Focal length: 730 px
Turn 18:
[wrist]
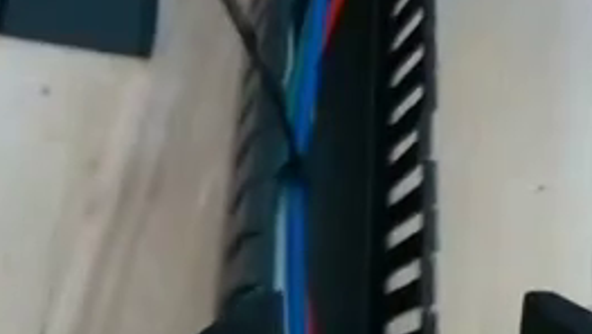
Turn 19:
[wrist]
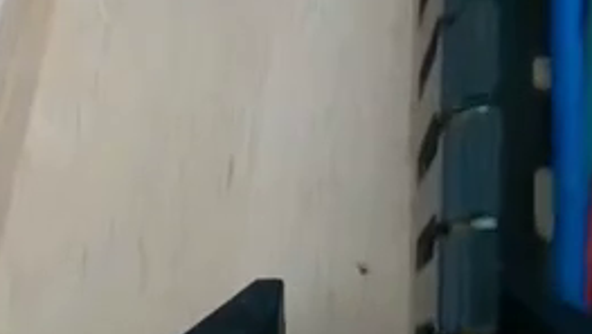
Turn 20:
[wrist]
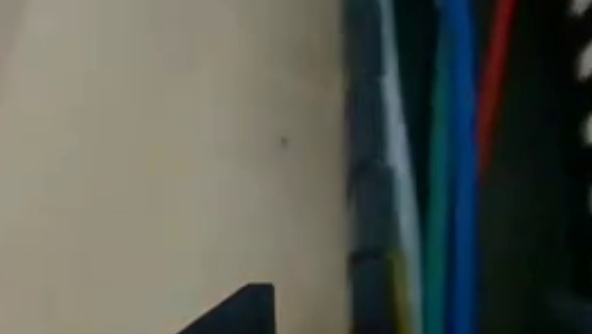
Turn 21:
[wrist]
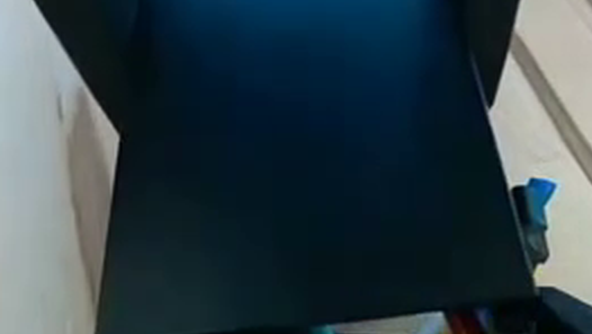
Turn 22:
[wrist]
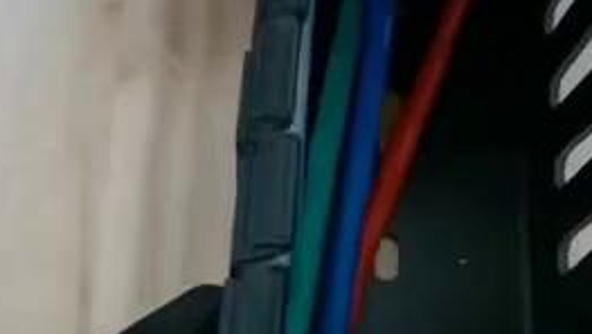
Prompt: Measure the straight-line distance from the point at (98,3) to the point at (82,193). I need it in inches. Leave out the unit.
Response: 1.4

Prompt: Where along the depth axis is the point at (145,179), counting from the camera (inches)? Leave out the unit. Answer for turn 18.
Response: 8.7

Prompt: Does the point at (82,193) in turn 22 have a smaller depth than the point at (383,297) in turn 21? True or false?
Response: False.

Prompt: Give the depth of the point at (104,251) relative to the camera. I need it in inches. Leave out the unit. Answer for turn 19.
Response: 5.2

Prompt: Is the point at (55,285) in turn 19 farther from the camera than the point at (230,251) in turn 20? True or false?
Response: False.

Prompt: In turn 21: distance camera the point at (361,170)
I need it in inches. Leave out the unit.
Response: 3.4

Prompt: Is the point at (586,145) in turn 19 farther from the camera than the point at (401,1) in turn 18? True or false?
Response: False.

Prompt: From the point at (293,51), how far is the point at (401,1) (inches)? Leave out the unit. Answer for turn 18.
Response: 1.7

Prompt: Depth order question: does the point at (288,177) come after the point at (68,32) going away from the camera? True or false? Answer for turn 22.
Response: False.

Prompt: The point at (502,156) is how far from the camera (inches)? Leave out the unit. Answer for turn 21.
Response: 6.5

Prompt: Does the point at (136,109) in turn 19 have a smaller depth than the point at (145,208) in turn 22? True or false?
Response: False.

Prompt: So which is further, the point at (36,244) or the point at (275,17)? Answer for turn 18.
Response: point at (275,17)

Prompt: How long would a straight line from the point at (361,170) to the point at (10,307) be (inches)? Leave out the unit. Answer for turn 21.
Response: 3.3

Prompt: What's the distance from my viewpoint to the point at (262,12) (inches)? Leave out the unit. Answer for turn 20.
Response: 7.0

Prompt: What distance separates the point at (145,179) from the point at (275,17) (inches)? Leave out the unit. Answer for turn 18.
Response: 2.8

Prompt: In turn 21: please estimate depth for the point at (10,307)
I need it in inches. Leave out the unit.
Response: 5.4

